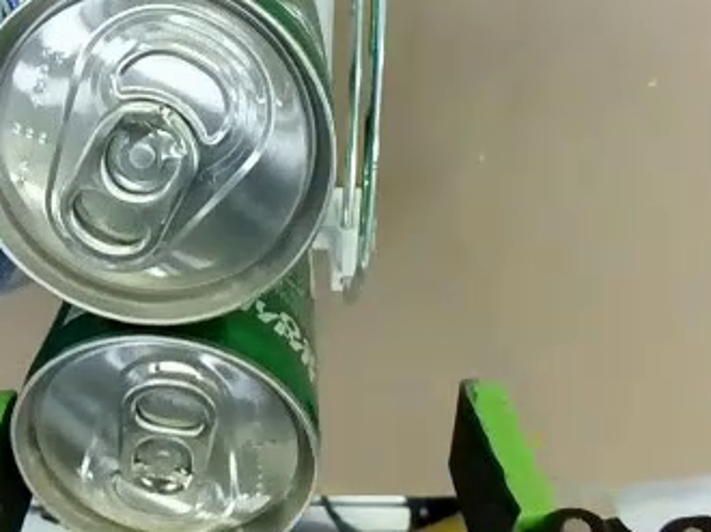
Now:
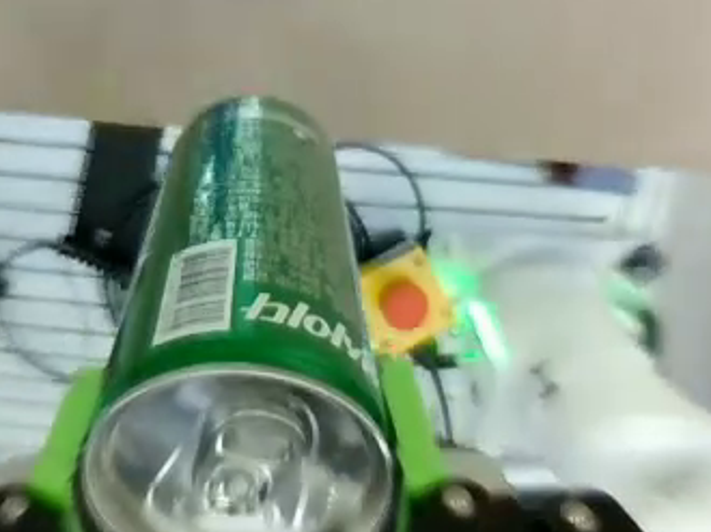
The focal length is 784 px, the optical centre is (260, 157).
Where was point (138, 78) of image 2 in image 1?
hidden
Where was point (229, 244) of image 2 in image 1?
moved
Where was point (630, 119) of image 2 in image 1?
out of view
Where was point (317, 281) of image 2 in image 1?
moved
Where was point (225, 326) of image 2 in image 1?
moved
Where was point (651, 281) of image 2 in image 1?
out of view
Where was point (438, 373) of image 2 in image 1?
out of view
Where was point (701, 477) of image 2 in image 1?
out of view
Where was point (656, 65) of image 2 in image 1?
out of view
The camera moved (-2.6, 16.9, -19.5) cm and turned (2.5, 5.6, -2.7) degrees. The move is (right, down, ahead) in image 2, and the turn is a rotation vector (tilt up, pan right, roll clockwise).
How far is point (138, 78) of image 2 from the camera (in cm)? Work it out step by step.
In image 1: hidden, so can't triangulate
Estimated depth: about 48.1 cm
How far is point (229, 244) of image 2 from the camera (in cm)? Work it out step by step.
In image 1: it moved, so can't triangulate
Estimated depth: about 13.4 cm
